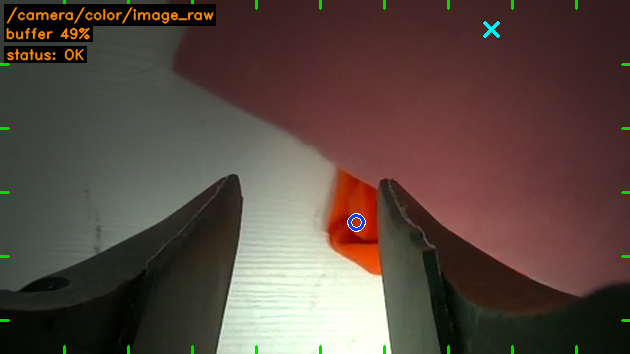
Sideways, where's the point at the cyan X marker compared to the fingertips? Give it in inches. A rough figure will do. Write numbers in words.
Right: three inches
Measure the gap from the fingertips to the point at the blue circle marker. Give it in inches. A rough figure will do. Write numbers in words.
Four inches
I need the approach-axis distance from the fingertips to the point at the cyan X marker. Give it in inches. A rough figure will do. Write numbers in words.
Four inches
